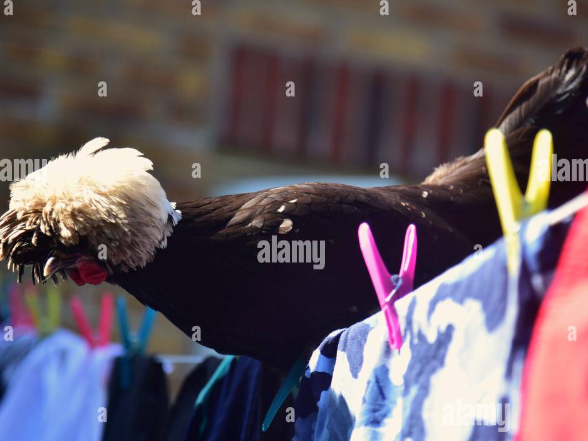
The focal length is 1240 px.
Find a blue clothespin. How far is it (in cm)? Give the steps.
Location: (131, 340)
Opposite edges: (123, 297), (126, 386)
Size in the image = √((126 − 123)² + (386 − 297)²) = 89 px
Physical size ≈ 7.4 cm
Distance = focal length × physical size / size in the image = 1240 × 7.4 / 89 = 103.1 cm
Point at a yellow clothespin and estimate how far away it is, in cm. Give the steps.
Location: (511, 190)
Opposite edges: (514, 272), (537, 133)
Size in the image = √((537 − 514)² + (272 − 133)²) = 141 px
Physical size ≈ 7.1 cm
Distance = focal length × physical size / size in the image = 1240 × 7.1 / 141 = 62.4 cm
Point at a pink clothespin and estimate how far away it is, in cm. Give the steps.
Location: (386, 280)
Opposite edges: (365, 223), (397, 348)
Size in the image = √((397 − 365)² + (348 − 223)²) = 129 px
Physical size ≈ 7.2 cm
Distance = focal length × physical size / size in the image = 1240 × 7.2 / 129 = 69.2 cm
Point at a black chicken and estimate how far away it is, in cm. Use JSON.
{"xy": [228, 233], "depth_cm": 82.7}
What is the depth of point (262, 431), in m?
0.821
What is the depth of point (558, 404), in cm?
51.5
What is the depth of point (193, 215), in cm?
83.9
